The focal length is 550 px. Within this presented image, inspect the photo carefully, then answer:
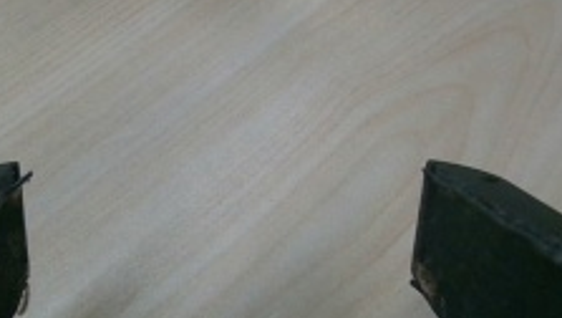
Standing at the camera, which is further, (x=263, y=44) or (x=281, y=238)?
(x=263, y=44)

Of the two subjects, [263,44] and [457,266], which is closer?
[457,266]

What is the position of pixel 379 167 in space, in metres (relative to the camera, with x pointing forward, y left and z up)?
(0.146, -0.024, -0.002)

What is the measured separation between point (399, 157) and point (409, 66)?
31 millimetres

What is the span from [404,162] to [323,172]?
21 mm

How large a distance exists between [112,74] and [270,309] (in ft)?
0.254

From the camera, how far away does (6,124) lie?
137mm

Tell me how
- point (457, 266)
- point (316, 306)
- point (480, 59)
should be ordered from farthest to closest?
1. point (480, 59)
2. point (316, 306)
3. point (457, 266)

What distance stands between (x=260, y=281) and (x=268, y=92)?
0.054 meters

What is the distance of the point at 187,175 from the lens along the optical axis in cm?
13.7

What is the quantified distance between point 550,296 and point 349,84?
0.310 feet

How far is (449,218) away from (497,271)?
1.2 centimetres

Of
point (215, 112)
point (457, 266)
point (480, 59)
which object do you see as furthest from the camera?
point (480, 59)

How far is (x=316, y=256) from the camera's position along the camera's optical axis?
132 millimetres

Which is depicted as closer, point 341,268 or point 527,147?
point 341,268

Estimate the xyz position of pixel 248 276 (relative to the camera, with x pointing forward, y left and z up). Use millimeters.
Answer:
(127, 8, -27)

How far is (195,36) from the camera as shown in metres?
0.160

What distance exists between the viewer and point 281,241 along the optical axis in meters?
0.132

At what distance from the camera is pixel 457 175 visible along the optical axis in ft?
0.312

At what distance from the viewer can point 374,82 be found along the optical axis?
0.524 ft

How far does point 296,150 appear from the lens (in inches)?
5.72

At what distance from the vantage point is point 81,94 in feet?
0.475

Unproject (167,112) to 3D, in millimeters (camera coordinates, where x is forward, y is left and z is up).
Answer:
(146, 31, 13)
